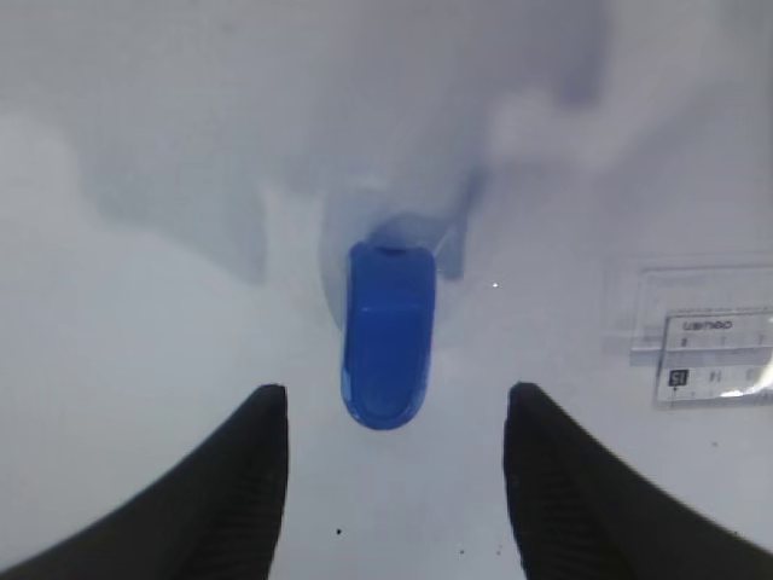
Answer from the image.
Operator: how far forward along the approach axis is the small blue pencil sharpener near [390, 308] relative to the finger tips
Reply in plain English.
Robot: Something like 13 millimetres.
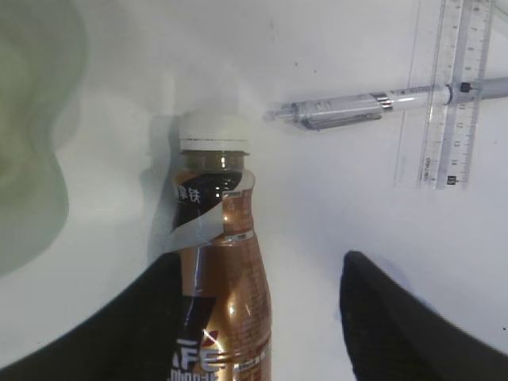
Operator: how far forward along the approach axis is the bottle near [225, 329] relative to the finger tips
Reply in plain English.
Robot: Something like 29 millimetres.
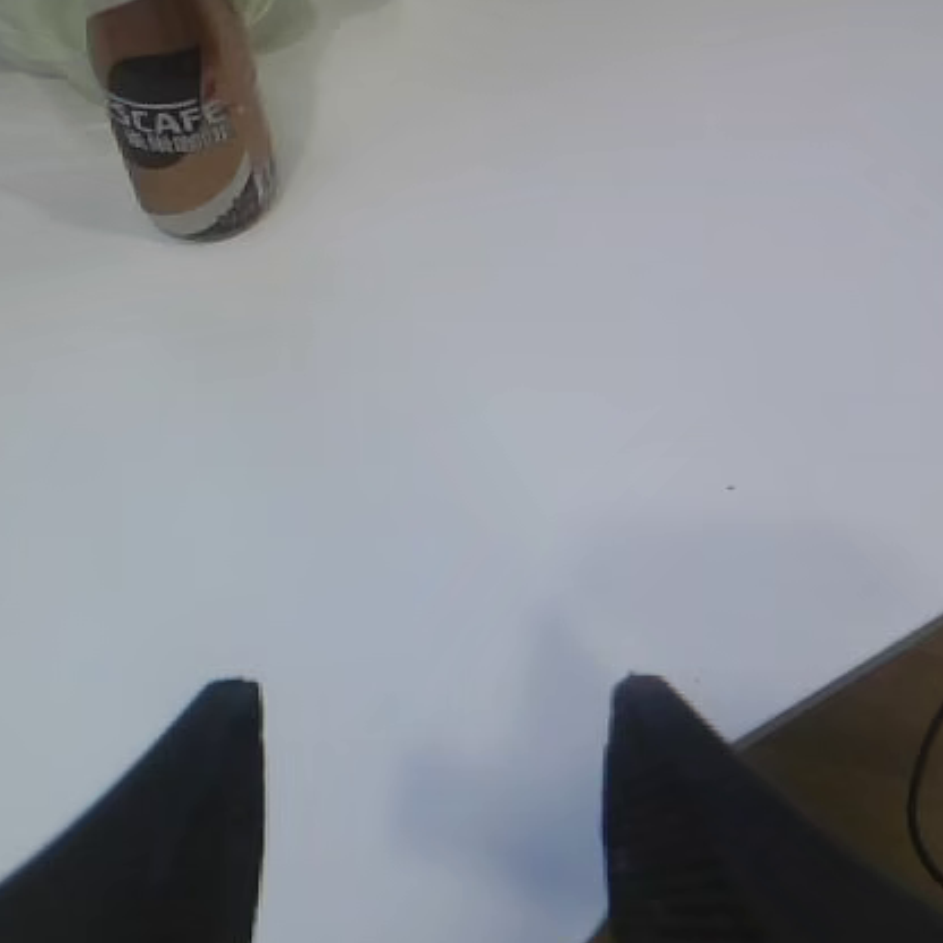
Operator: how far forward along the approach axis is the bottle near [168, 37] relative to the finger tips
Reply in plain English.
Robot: Something like 305 millimetres.
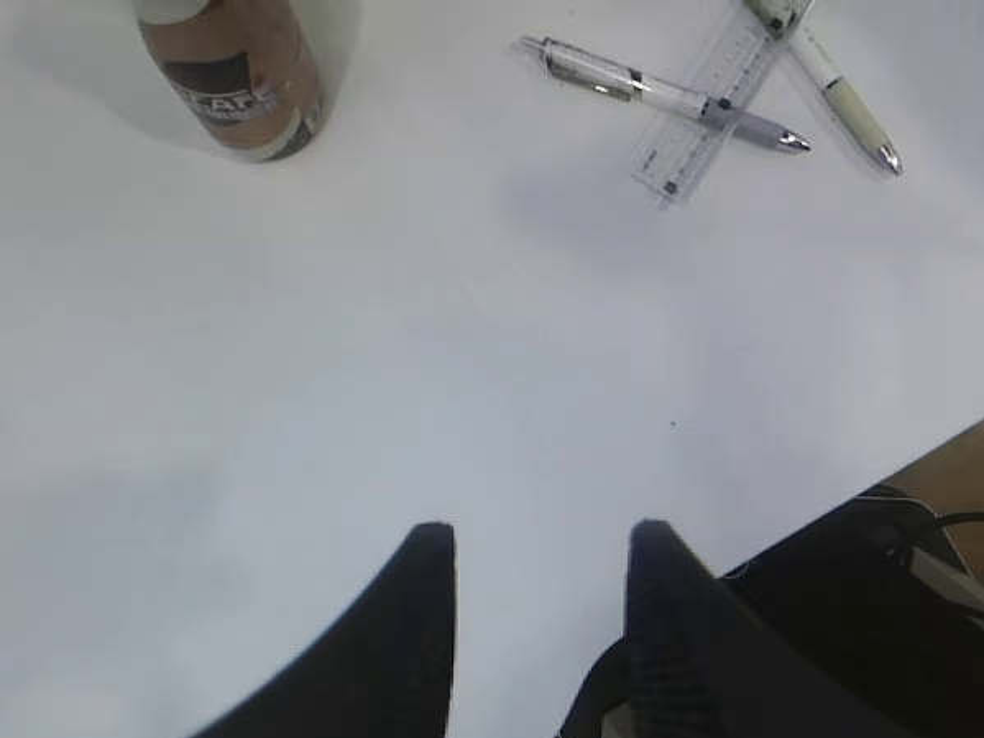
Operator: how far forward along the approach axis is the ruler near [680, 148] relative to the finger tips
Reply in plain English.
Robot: Something like 306 millimetres.
